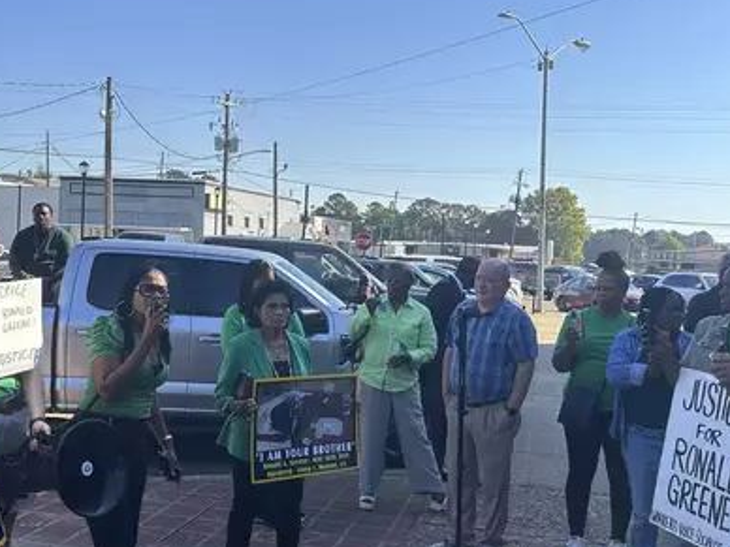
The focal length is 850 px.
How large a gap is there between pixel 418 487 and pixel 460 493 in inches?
50.0

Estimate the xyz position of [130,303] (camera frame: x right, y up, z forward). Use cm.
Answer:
(-108, -14, 389)

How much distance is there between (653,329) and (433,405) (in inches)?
113

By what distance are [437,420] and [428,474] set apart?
743 millimetres

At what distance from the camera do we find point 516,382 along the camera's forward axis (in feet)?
16.9

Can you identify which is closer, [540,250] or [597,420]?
[597,420]

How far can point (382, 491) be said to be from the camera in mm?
6951

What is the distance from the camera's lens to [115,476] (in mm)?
3647

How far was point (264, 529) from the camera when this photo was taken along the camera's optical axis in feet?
19.2

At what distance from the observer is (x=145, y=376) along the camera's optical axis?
3835 millimetres

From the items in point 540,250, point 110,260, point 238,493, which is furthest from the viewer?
point 540,250

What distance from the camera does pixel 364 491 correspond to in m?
6.42

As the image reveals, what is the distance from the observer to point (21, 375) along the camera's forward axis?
161 inches

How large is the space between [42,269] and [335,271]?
4092 mm

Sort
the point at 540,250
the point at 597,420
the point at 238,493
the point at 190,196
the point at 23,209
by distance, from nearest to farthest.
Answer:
the point at 238,493
the point at 597,420
the point at 540,250
the point at 190,196
the point at 23,209

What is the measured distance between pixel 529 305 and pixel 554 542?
3311 cm

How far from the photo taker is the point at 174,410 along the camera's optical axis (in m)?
7.60

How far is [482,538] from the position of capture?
5.43m

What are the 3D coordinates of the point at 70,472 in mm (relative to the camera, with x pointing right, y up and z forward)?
(-1224, -829, 3506)

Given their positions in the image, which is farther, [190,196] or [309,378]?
[190,196]

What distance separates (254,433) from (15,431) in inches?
45.3

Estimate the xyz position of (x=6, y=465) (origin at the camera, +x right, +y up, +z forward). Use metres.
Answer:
(-1.50, -0.80, 3.52)

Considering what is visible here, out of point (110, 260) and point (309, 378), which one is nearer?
point (309, 378)
